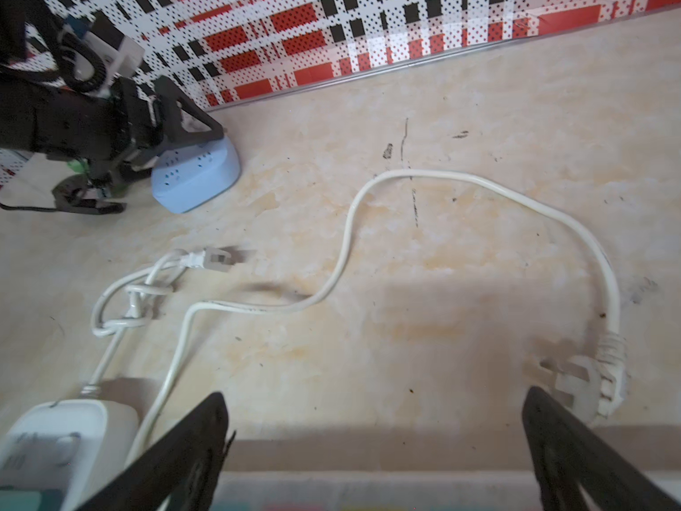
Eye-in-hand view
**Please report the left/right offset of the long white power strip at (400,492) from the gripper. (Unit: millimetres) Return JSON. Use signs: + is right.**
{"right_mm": 15}

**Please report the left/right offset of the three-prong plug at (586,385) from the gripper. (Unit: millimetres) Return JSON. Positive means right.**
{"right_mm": 111}

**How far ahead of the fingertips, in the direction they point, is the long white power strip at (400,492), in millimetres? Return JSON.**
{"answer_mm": 15}

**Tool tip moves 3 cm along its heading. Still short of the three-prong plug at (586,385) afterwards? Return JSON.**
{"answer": true}

